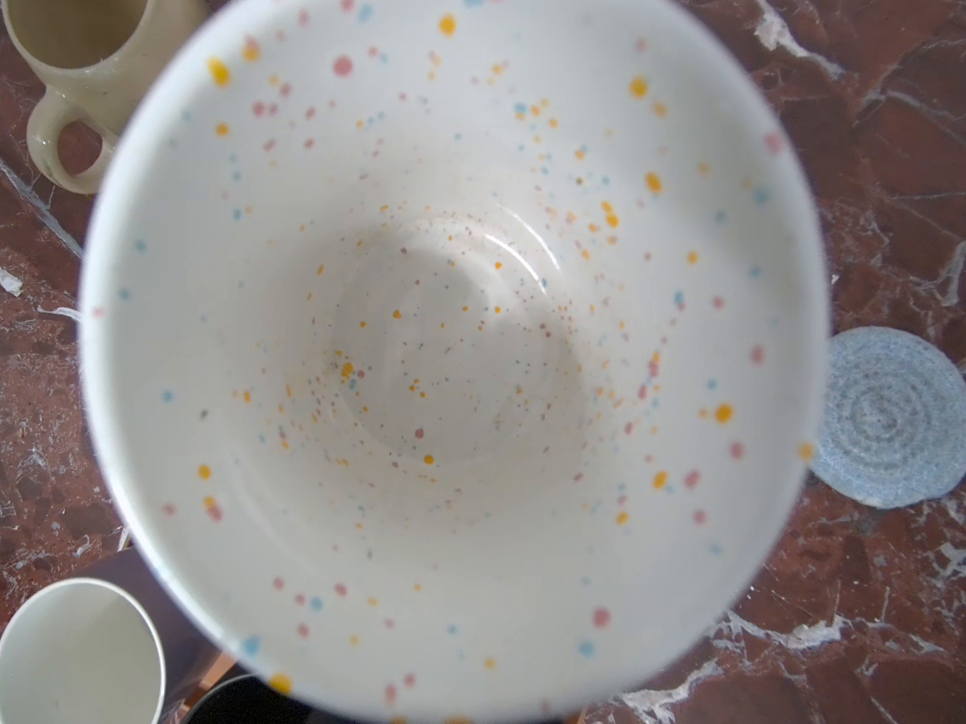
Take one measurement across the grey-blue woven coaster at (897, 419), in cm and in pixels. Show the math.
Physical size ~ 10.4 cm
Opposite edges: (884, 509), (913, 335)
Size in pixels = sqrt((913 - 884)**2 + (509 - 335)**2) = 176 px
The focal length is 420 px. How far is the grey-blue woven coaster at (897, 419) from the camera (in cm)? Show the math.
Depth = focal length * physical size / size in pixels = 420 * 10.4 / 176 = 24.8 cm
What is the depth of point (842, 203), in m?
0.279
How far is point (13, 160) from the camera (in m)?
0.320
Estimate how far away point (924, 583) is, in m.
0.260
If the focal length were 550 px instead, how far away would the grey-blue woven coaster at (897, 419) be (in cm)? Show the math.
Depth = focal length * physical size / size in pixels = 550 * 10.4 / 176 = 32.5 cm
